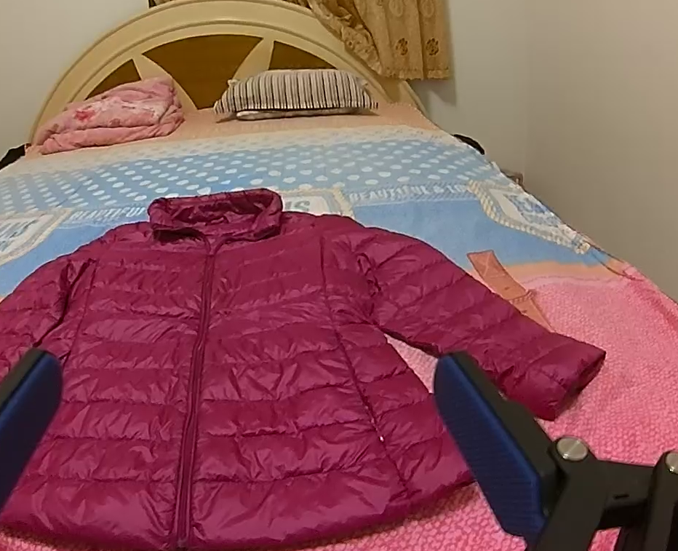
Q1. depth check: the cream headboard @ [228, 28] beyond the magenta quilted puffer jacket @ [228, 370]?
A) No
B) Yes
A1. B

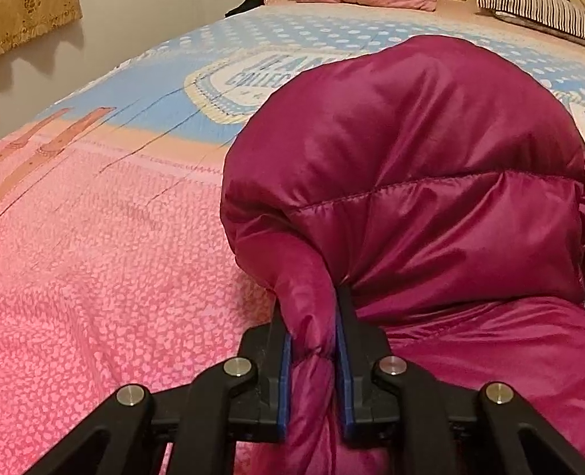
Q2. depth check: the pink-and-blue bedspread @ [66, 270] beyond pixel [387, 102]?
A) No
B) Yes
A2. B

